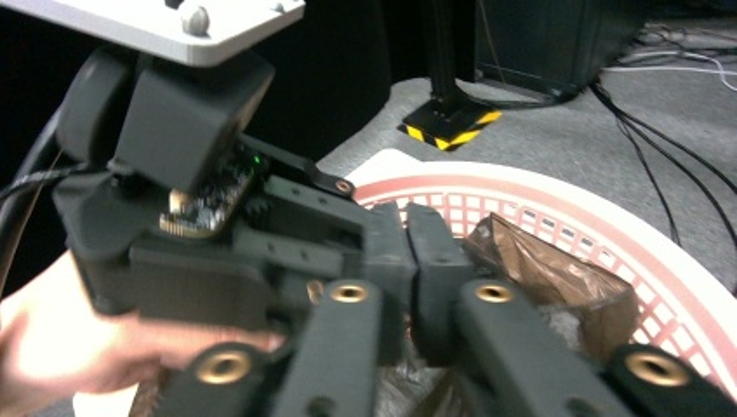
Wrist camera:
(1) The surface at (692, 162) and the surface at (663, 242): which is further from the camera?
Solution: The surface at (692, 162).
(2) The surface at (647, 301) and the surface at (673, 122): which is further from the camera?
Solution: The surface at (673, 122).
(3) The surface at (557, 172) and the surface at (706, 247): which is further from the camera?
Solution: The surface at (557, 172).
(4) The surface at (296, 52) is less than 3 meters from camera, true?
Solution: Yes.
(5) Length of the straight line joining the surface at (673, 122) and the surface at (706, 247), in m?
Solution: 0.59 meters.
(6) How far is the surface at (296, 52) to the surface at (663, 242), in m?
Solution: 1.41 meters.
